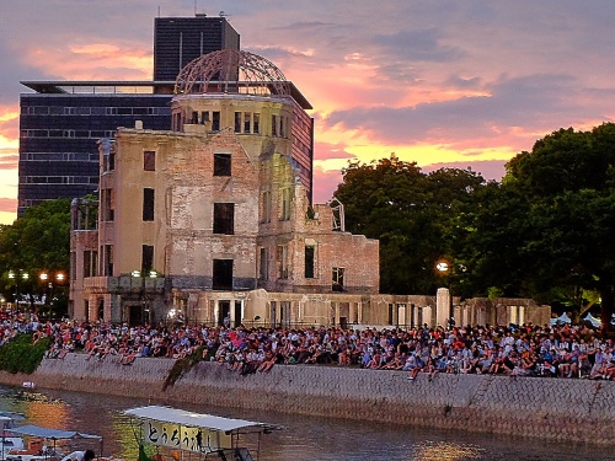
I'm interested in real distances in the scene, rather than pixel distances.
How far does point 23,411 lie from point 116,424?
8843 millimetres

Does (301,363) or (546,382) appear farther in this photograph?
(301,363)

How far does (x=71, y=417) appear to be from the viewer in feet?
211

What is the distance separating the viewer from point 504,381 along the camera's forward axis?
182 ft

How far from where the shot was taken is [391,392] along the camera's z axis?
6034 centimetres

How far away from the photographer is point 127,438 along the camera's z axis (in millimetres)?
55256

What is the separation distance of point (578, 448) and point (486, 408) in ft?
17.5

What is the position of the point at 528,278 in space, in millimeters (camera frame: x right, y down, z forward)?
(11146, 2428, 70710)

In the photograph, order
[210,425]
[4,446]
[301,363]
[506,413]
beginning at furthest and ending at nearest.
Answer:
[301,363] → [506,413] → [4,446] → [210,425]

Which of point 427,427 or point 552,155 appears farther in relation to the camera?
point 552,155

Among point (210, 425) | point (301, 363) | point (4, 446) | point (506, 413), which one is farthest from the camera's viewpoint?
point (301, 363)

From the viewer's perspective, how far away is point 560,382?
2104 inches

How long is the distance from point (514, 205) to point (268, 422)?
58.5 feet

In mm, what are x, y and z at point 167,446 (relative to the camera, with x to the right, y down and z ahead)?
(-3977, 6170, 39485)

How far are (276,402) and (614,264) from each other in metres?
17.7

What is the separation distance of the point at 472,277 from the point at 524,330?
11509mm

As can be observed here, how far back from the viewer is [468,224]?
80.0 m

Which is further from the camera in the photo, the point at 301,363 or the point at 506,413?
the point at 301,363

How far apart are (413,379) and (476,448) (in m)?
7.62

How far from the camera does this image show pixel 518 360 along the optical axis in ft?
181

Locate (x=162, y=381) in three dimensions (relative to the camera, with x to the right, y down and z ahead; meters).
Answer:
(-7.62, 7.98, 73.14)

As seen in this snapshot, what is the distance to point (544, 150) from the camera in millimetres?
78437

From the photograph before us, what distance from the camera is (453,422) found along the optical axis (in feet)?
187
